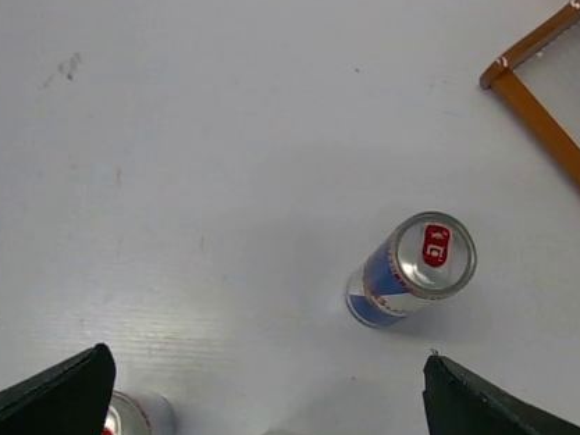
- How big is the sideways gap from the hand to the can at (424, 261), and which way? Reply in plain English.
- About 8.3 cm right.
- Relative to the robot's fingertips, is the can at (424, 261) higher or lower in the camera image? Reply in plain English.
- In the camera image, the can at (424, 261) appears higher than the robot's fingertips.
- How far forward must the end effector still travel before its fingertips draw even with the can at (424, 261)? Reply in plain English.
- I'd say 13.7 cm.
